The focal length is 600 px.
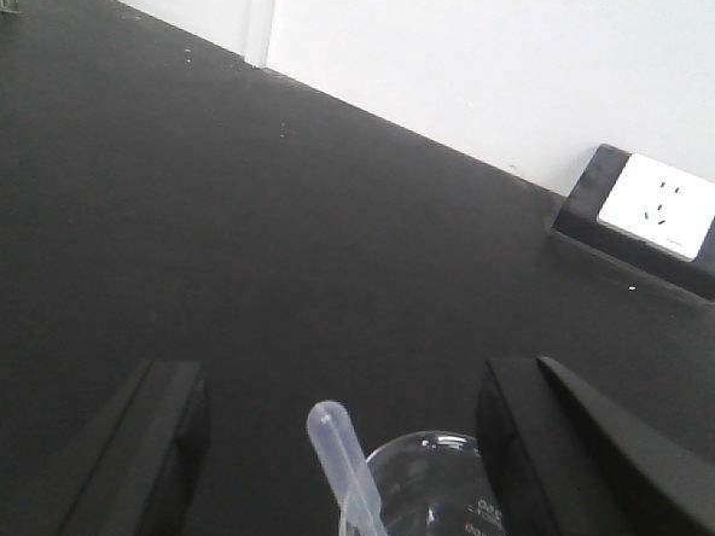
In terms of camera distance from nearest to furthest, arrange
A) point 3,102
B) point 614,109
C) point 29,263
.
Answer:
point 29,263 < point 3,102 < point 614,109

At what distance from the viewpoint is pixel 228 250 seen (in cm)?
43.2

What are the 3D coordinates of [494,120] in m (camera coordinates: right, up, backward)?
(0.152, 0.164, -0.655)

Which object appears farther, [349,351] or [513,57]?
[513,57]

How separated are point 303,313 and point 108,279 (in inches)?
4.97

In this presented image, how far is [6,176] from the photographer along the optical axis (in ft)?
1.446

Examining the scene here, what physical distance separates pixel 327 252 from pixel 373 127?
287mm

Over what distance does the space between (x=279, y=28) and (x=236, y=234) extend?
40.6 cm

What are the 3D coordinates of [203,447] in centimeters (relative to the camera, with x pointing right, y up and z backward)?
(-2.8, -3.3, -10.9)

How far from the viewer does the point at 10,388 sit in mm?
295

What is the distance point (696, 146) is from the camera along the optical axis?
1.863 ft

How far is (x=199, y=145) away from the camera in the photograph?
0.554 metres

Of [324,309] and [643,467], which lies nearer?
[643,467]

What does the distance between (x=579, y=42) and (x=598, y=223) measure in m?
0.182

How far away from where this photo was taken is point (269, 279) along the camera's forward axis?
416 mm

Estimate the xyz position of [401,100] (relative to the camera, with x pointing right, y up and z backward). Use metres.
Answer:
(0.053, 0.200, -0.702)

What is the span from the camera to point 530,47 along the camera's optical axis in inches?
23.79

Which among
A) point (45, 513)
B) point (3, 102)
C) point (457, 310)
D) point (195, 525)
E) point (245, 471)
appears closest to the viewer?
point (45, 513)

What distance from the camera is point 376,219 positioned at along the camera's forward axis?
1.707 ft

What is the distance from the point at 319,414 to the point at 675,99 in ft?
1.780

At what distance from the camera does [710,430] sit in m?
0.394

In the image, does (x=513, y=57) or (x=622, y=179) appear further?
(x=513, y=57)

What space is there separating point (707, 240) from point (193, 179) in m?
0.454
